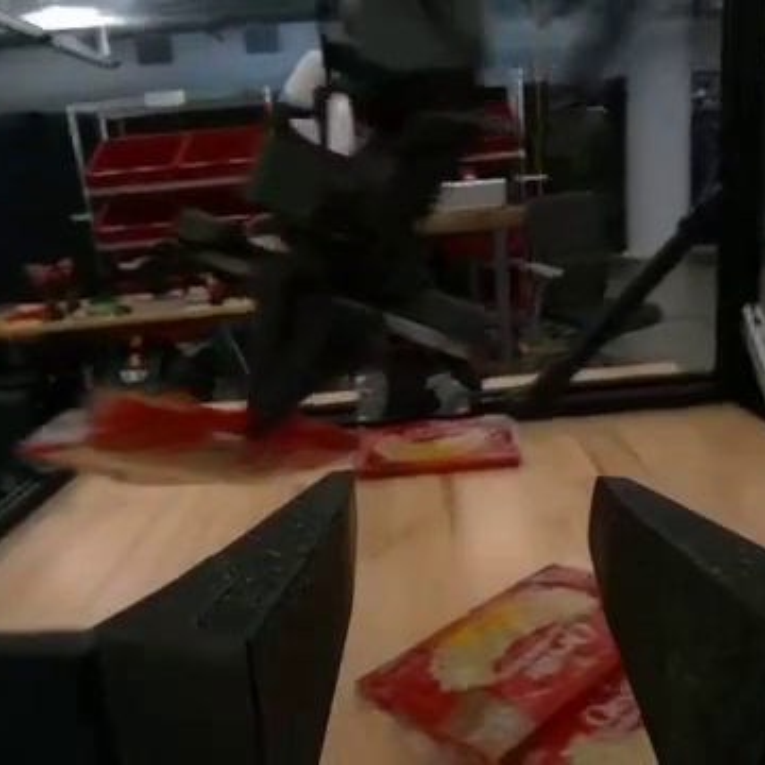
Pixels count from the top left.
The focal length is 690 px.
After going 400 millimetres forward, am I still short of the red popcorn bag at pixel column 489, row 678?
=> no
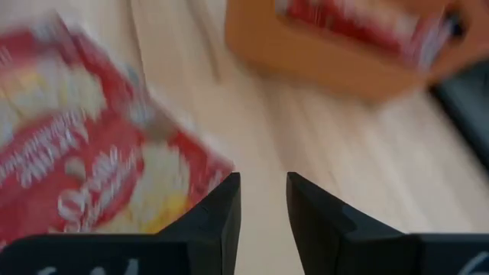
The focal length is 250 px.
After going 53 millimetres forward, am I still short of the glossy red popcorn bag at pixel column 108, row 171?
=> yes
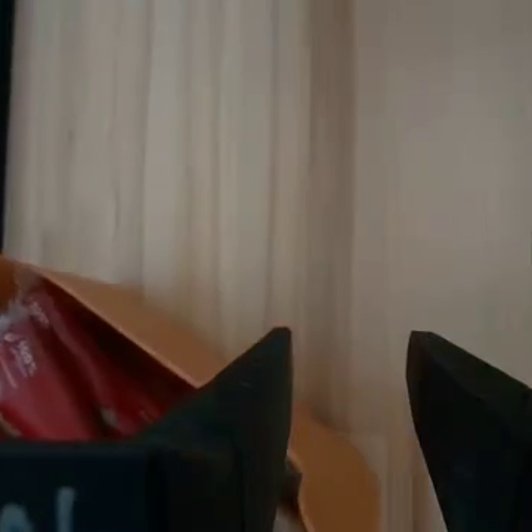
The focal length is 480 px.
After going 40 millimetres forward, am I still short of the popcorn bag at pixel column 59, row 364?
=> yes
